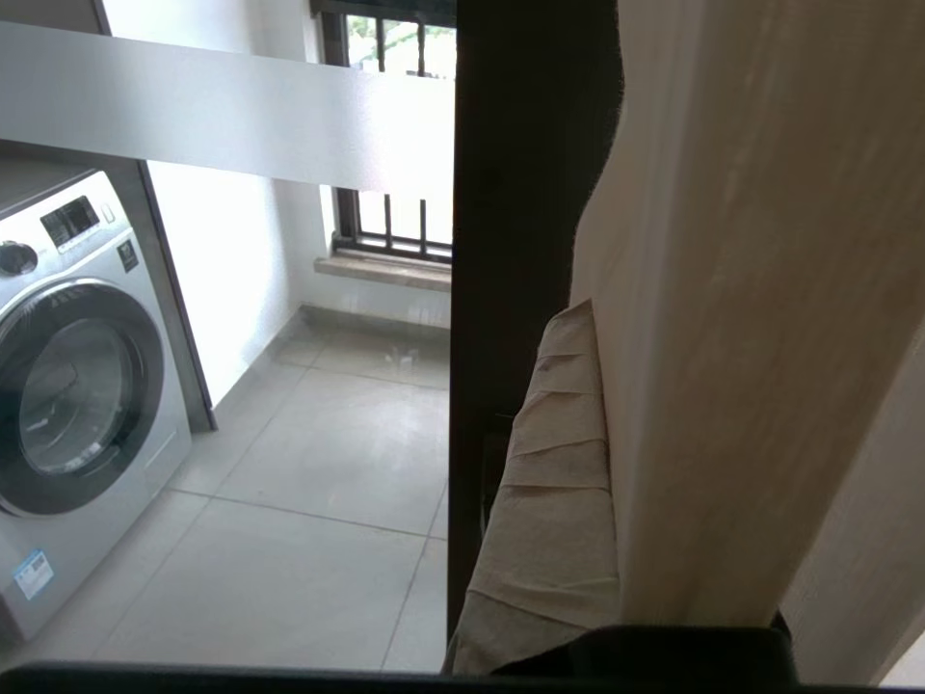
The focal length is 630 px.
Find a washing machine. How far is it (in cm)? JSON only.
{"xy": [55, 413], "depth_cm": 122.0}
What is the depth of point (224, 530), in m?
1.561
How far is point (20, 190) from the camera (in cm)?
113.8
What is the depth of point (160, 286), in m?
1.472
